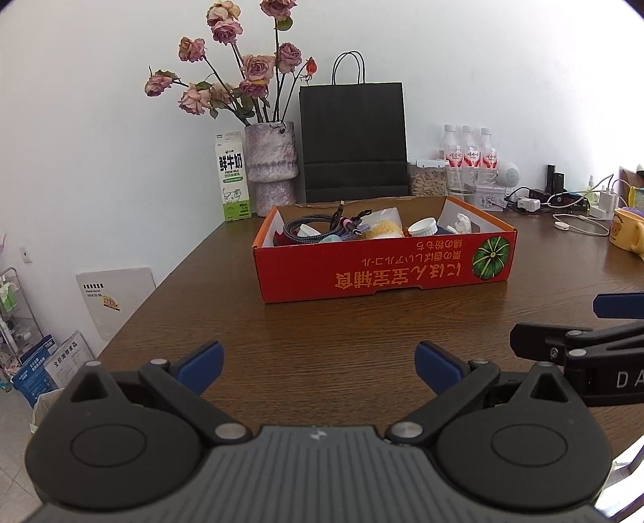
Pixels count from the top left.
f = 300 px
What is the distance between the camera and the round white speaker at (x=511, y=174)?

729 mm

Which is nearer to us in this shot, the black paper bag at (x=354, y=140) or the small white ribbed cup at (x=423, y=227)?

the small white ribbed cup

what depth is the crumpled white tissue at (x=461, y=223) at

424 mm

quick check: the red cardboard box at (x=382, y=269) or pixel (x=487, y=206) closer to cam?

the red cardboard box at (x=382, y=269)

